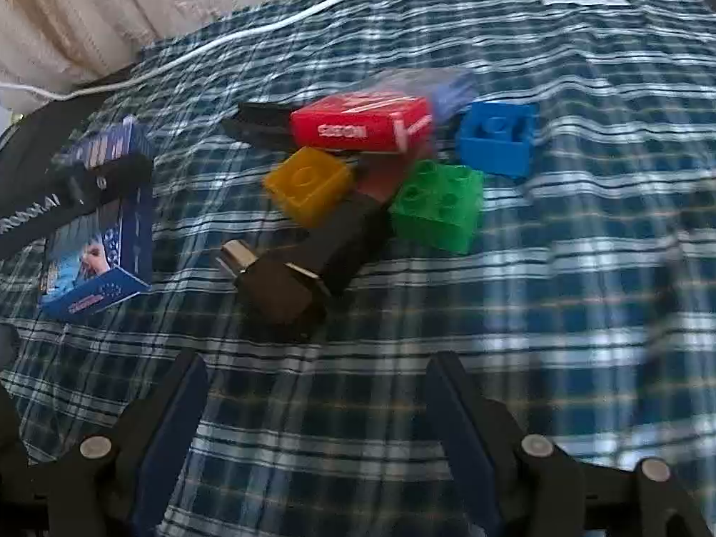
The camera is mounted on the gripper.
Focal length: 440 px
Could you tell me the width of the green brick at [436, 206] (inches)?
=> 1.3 inches
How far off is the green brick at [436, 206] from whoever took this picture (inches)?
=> 6.6 inches
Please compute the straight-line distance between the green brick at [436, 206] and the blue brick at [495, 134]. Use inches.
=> 2.0 inches
